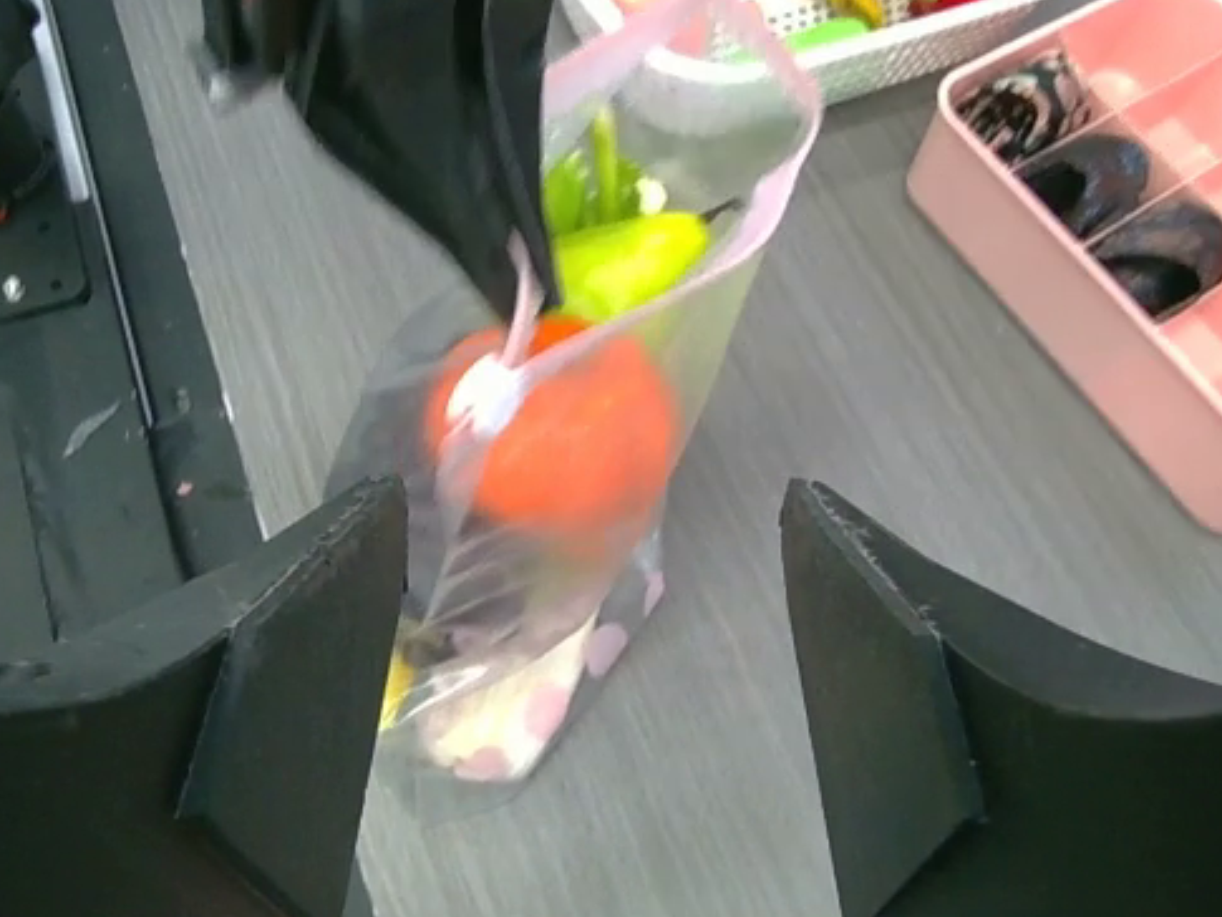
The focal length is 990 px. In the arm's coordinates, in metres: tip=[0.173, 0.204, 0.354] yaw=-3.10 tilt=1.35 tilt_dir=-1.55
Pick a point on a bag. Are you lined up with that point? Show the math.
Bag: at (535, 437)
Going straight down, the gripper lands at: (521, 759)
Error right in the picture ≈ -0.005 m
Error up in the picture ≈ 0.063 m
Picture right, in the arm's axes = (cos(yaw), sin(yaw)) = (cos(-3.10), sin(-3.10)) = (-0.999, -0.042)
Picture up, in the arm's axes = (-sin(yaw), cos(yaw)) = (0.042, -0.999)
Move = error right · picture right + error up · picture up = -0.005 · (-0.999, -0.042) + 0.063 · (0.042, -0.999) = (0.008, -0.063) m
Target = tip + move = (0.173, 0.204) + (0.008, -0.063) = (0.181, 0.141) m
Length of the move = √(0.008² + (-0.063)²) = 0.064 m
Lined up (within 0.02 m)? 0.064 ≥ 0.02, so no
